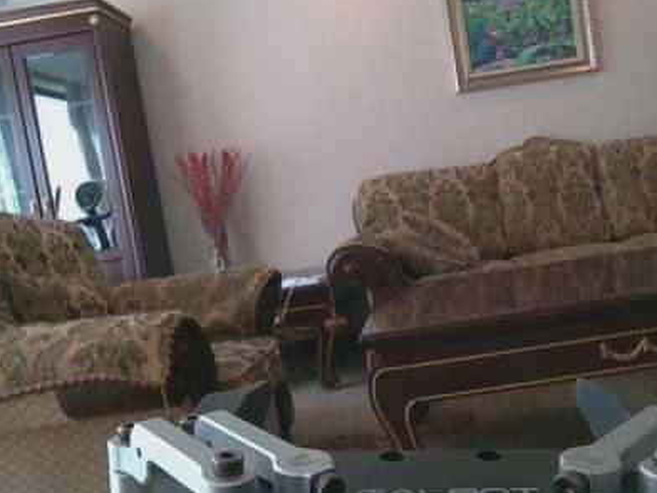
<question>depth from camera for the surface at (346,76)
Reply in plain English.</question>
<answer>The camera is 12 feet from the surface at (346,76).</answer>
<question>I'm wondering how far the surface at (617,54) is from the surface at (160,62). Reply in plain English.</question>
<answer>approx 8 feet</answer>
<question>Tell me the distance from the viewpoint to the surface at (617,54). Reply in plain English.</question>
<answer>Looks like 11 feet.</answer>
